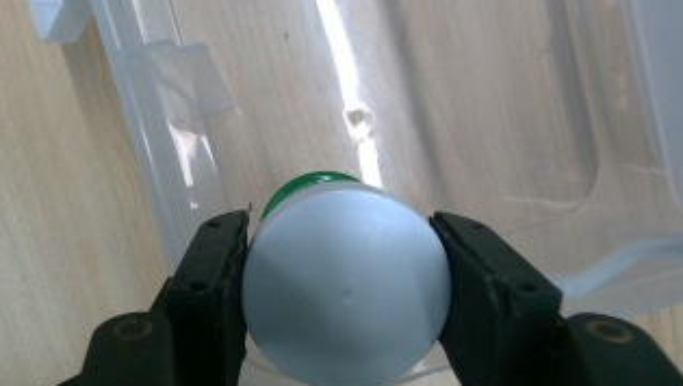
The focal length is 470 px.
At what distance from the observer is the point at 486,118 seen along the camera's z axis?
22.9 centimetres

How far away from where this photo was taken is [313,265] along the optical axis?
8.6 cm

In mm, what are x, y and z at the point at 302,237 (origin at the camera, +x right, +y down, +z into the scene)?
(-7, 8, 86)

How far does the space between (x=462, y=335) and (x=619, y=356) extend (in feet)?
0.086

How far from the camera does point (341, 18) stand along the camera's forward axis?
219 mm

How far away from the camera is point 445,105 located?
0.226 m

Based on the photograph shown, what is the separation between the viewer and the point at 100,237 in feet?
0.676

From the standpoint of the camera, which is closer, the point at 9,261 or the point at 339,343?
the point at 339,343

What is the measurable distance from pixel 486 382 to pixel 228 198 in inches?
6.21

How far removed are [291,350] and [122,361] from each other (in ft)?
0.114

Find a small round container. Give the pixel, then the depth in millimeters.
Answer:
(343, 289), 87 millimeters

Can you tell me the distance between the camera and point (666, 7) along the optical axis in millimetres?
239

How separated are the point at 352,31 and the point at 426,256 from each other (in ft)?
0.511

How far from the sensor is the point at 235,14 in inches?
8.36

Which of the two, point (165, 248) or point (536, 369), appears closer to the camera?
point (536, 369)

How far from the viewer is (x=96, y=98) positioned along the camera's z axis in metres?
0.205

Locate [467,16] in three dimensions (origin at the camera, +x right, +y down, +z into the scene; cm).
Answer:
(5.7, -8.1, 22.6)
